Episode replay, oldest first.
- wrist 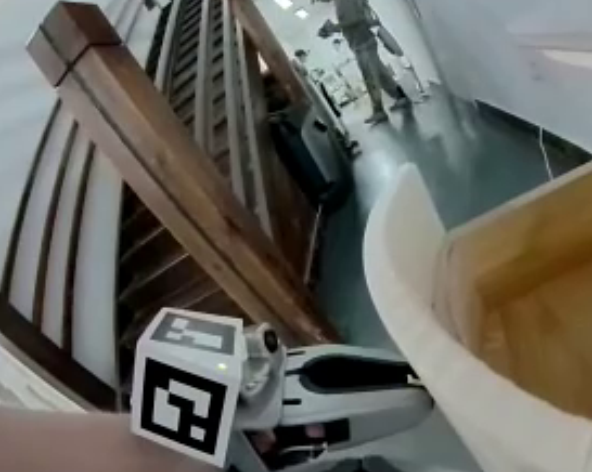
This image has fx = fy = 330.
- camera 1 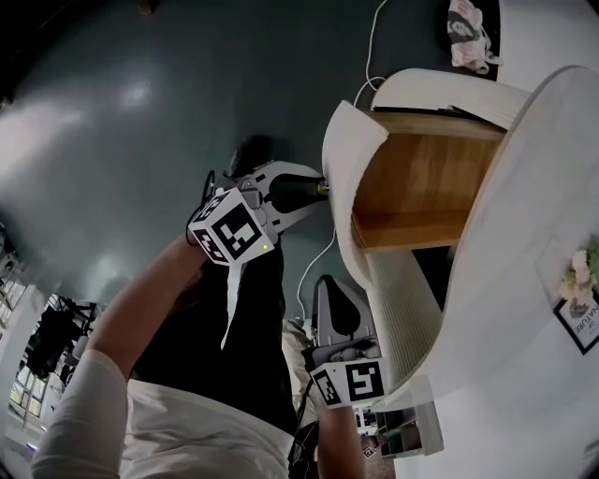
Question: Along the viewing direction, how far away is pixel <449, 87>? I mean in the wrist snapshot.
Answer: 3.1 m

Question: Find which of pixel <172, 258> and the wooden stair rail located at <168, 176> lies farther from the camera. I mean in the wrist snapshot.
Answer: pixel <172, 258>

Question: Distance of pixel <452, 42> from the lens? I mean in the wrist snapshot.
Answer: 2.3 m

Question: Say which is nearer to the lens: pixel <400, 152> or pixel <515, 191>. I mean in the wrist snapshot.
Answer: pixel <515, 191>

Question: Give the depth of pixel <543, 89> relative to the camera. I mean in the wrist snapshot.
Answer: 1.2 m

